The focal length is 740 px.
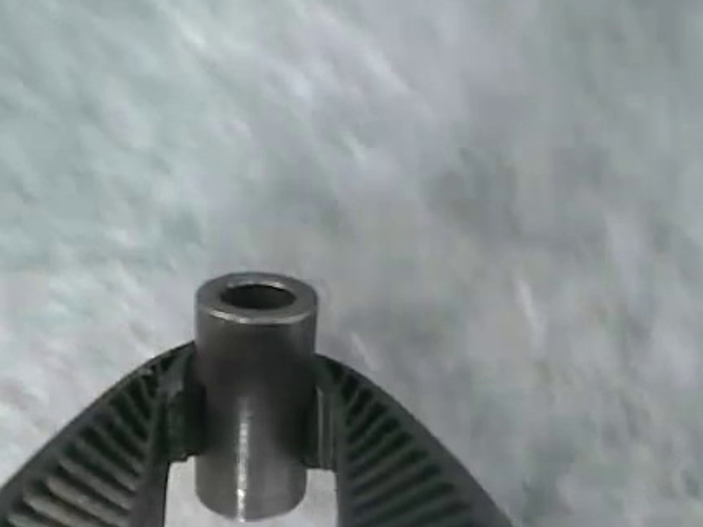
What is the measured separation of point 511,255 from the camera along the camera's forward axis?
189 mm

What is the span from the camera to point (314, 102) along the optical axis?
0.179 metres

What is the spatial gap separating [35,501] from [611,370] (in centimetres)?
14.9

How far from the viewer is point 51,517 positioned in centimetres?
8.6

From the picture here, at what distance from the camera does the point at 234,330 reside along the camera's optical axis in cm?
10.8

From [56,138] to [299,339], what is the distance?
0.096m

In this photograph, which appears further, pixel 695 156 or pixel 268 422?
pixel 695 156

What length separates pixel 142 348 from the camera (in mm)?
182

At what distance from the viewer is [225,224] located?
0.592 ft

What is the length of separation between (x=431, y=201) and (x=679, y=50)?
69mm

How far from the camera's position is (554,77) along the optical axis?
184mm

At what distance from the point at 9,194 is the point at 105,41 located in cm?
4.4

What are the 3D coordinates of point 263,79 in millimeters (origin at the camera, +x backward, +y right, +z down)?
(-177, -21, -44)

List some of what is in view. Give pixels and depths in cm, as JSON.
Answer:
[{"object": "black sleeve", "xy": [252, 409], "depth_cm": 11.2}]

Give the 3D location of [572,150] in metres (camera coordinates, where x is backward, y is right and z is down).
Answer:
(-0.187, 0.053, -0.028)

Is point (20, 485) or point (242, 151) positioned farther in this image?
point (242, 151)

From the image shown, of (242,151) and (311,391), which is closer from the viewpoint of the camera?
(311,391)

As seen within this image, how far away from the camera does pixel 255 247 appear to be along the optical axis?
0.597 feet
